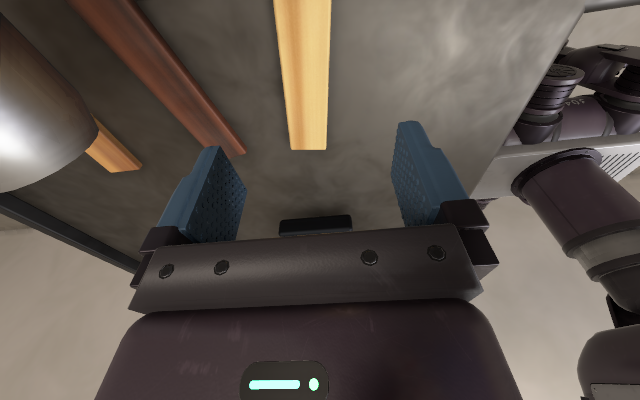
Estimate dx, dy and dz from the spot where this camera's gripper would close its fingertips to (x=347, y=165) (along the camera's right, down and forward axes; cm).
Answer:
(4.8, -3.2, 22.8)

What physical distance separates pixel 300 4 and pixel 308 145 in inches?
5.86

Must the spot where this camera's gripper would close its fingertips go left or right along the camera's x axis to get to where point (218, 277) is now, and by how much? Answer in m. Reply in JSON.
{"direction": "left", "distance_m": 0.025}

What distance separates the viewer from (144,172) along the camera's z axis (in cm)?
36.5

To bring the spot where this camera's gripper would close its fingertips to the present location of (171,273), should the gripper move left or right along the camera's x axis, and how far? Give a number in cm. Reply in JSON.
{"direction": "left", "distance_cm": 4.0}

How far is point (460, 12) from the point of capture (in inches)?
8.21

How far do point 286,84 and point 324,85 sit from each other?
0.135 ft

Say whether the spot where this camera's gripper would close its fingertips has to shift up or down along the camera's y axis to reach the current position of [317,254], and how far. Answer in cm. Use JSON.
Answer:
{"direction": "down", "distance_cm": 3.8}

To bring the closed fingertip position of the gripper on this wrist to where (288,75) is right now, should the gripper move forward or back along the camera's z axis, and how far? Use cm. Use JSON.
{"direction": "forward", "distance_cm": 10.9}

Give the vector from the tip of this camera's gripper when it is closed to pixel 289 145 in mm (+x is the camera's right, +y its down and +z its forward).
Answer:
(-39, -56, 196)

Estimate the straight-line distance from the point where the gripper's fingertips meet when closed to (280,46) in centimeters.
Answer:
15.7

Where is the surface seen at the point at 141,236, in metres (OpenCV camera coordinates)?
(-0.417, 0.085, 0.528)

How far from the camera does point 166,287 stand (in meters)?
0.07

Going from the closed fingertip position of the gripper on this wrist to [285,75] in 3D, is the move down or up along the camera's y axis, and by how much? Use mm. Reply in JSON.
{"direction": "up", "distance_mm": 109}

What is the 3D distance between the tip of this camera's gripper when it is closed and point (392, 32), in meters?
0.18

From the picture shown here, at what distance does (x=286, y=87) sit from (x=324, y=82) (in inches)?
1.65

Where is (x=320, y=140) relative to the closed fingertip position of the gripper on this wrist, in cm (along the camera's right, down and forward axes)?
(0.5, -5.8, 17.4)

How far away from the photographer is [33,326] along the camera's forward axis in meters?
1.41

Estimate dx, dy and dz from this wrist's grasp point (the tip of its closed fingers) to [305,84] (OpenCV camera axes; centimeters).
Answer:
(-1.1, -10.3, 11.6)

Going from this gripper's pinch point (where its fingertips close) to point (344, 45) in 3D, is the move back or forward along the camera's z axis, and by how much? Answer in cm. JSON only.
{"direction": "forward", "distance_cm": 9.9}
